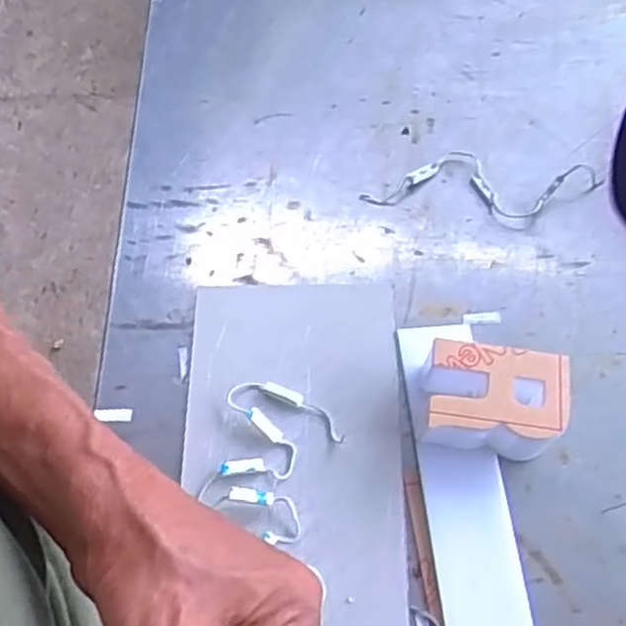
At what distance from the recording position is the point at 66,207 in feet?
4.931

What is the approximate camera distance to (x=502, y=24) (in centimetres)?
63.2

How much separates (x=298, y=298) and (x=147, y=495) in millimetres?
258

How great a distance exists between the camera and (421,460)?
460 mm

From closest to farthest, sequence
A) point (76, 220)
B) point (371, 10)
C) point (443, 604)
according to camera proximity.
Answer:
point (443, 604)
point (371, 10)
point (76, 220)

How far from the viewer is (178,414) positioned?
1.590ft

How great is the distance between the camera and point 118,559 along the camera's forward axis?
261 millimetres

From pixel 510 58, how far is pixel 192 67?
266 millimetres

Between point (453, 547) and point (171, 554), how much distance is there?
0.756 ft

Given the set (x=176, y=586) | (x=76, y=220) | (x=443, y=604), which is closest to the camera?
(x=176, y=586)

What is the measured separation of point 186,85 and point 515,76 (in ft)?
0.895

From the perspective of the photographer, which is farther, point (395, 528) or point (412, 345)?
point (412, 345)

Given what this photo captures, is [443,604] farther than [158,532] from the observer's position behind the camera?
Yes

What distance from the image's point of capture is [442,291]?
1.698ft

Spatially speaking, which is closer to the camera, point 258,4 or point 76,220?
point 258,4

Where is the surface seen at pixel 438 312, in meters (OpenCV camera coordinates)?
(0.087, -0.001, 0.511)

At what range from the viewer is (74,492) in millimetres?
276

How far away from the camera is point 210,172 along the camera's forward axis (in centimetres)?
56.3

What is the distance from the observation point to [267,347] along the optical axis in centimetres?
49.5

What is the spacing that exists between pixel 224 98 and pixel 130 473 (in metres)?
0.398

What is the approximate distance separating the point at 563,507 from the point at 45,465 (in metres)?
0.315

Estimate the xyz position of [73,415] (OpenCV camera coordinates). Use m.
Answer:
(-0.094, 0.040, 0.287)

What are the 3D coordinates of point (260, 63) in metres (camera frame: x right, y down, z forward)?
(-0.044, -0.208, 0.616)
